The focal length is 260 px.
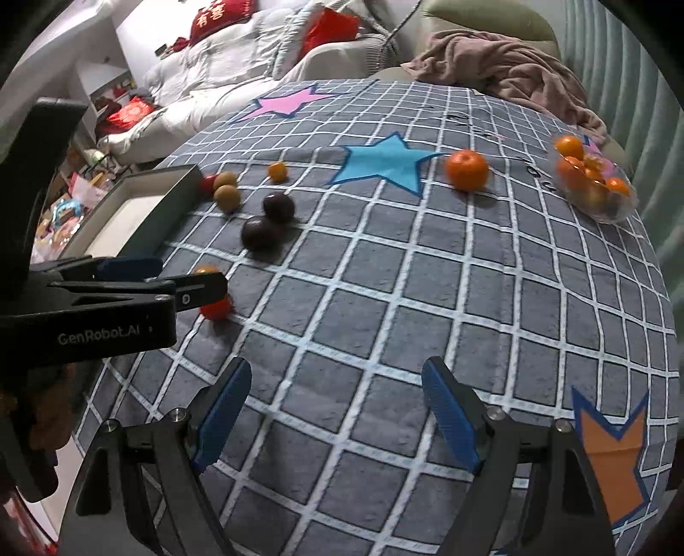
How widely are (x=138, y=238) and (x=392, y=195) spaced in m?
0.233

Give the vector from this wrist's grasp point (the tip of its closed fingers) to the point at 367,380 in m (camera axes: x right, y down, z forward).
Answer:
(0.016, 0.009, 0.002)

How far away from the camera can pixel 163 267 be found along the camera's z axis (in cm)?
20.2

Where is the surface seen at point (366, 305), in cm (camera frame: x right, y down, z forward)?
(1.8, 0.8, 15.5)

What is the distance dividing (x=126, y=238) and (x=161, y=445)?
29.6 cm

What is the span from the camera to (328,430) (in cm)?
11.9

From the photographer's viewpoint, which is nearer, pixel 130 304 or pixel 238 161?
pixel 130 304

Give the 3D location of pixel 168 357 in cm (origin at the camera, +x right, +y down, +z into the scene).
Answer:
(-11.6, 4.5, 15.3)

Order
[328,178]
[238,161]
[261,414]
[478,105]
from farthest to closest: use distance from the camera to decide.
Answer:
[478,105] → [238,161] → [328,178] → [261,414]

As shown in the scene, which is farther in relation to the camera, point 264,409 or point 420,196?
point 420,196

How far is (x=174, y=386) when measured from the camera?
141 millimetres

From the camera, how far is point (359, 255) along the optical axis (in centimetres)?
17.6

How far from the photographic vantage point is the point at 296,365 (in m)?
0.141

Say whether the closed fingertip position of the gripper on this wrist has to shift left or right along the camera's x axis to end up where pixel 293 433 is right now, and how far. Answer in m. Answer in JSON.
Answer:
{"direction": "left", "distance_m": 0.022}

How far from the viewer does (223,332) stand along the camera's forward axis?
6.23 inches

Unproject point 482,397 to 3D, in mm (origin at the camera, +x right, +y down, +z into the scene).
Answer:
(77, 55, 114)

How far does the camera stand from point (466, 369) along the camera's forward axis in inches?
4.89

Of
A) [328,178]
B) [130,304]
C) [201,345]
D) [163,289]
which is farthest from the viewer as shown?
[328,178]

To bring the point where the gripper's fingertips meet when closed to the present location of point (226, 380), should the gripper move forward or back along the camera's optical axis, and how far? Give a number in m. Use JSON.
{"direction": "back", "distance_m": 0.036}

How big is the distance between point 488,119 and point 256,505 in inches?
19.86

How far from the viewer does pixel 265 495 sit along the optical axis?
4.04 inches

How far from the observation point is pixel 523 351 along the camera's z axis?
12.2 centimetres

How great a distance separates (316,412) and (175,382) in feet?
0.319

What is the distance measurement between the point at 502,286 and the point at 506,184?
12.5 cm

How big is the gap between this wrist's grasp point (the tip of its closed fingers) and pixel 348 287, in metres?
0.053

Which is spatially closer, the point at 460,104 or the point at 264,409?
the point at 264,409
